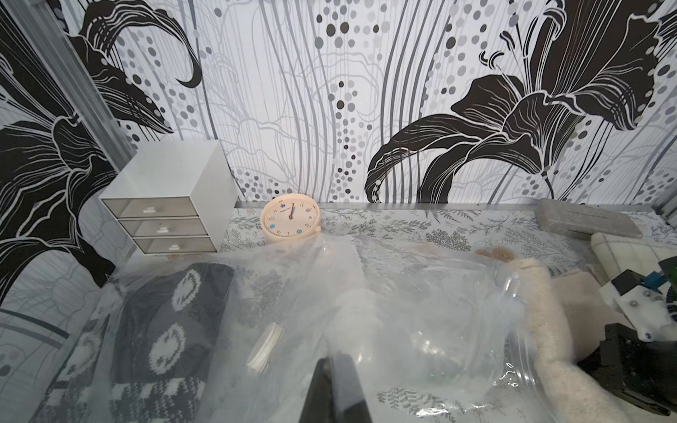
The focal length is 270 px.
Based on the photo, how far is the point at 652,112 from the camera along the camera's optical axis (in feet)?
1.68

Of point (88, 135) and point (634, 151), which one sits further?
point (634, 151)

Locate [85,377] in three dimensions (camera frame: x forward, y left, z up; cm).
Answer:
(36.9, 35.6, -21.8)

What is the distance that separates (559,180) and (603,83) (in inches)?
7.66

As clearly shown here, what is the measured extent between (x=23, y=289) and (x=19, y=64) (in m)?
0.32

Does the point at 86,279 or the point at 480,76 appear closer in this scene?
the point at 480,76

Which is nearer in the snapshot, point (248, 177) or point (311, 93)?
point (311, 93)

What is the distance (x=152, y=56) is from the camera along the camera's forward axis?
0.46 meters

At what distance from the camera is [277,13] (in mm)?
422

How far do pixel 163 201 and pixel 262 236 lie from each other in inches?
7.61

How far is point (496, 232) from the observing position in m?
0.57

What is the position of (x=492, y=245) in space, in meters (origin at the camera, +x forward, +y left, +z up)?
(0.549, -0.303, -0.063)

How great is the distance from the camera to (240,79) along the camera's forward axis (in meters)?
0.49

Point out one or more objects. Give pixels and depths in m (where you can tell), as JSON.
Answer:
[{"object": "round clock", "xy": [290, 221], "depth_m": 0.559}, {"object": "valve disc", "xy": [266, 347]}, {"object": "dark patterned knit", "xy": [166, 325], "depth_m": 0.404}, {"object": "vacuum bag", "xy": [421, 305]}]

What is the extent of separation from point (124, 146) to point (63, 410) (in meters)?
0.44

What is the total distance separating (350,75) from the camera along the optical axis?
0.48 metres

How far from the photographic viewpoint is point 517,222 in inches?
23.13

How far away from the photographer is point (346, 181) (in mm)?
628
